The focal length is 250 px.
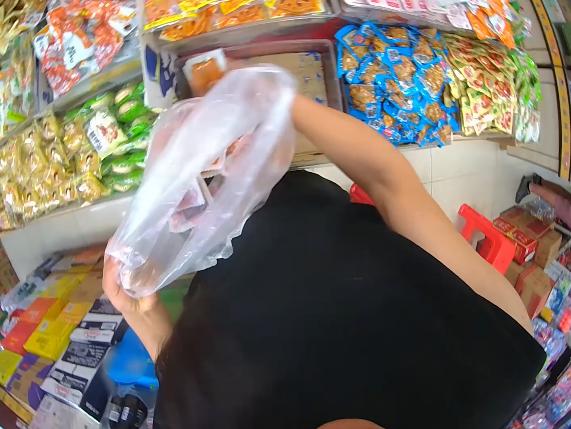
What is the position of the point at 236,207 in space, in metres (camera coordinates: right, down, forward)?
(-0.050, -0.007, 0.248)

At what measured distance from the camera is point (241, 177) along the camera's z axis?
0.250 m

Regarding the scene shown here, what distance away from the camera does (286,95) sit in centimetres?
24.6

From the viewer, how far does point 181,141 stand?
0.694 ft

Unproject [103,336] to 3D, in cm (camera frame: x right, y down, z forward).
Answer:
(-61.5, 43.0, 60.6)

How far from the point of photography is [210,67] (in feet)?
1.167

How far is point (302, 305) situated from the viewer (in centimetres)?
205.0

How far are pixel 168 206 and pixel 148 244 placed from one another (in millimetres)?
38

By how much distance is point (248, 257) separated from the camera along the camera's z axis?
1.941 m

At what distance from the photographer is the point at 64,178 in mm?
395

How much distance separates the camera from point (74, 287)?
95.3cm

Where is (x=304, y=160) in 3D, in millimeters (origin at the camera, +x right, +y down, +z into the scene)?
(40, -108, 488)

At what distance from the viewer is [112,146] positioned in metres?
0.402
